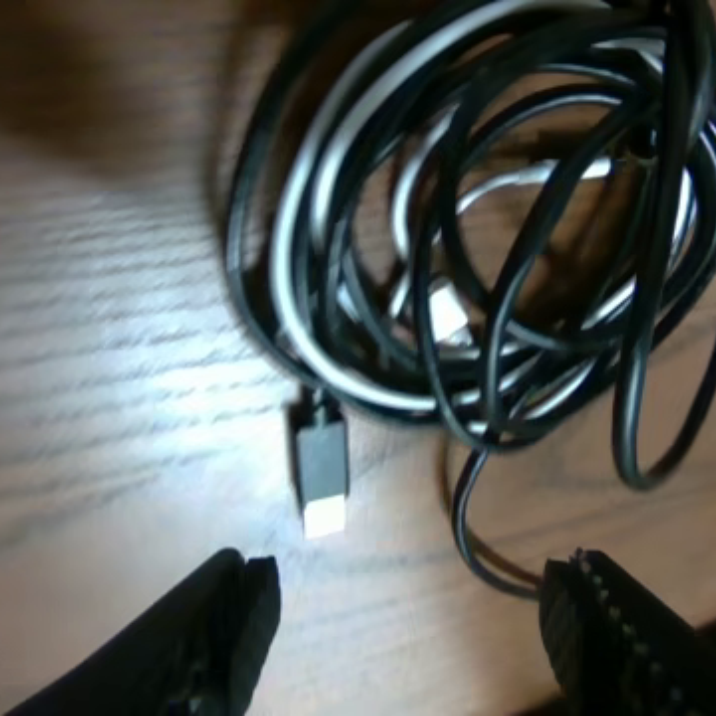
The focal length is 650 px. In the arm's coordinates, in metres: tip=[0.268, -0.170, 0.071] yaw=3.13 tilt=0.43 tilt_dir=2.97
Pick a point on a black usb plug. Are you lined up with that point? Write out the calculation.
Black usb plug: pixel (321, 464)
Spot straight below the gripper: (286, 366)
Offset right in the image ≈ 0.008 m
Offset up in the image ≈ -0.036 m
Image right, in the arm's axes = (cos(yaw), sin(yaw)) = (cos(3.13), sin(3.13)) = (-1.000, 0.012)
Image up, in the arm's axes = (-sin(yaw), cos(yaw)) = (-0.012, -1.000)
Move = offset right · image right + offset up · image up = 0.008 · (-1.000, 0.012) + (-0.036) · (-0.012, -1.000) = (-0.008, 0.036) m
New position = tip + move = (0.268, -0.170) + (-0.008, 0.036) = (0.260, -0.134) m
Distance to move = √((-0.008)² + 0.036²) = 0.037 m
Lined up (within 0.02 m)? 0.037 ≥ 0.02, so no
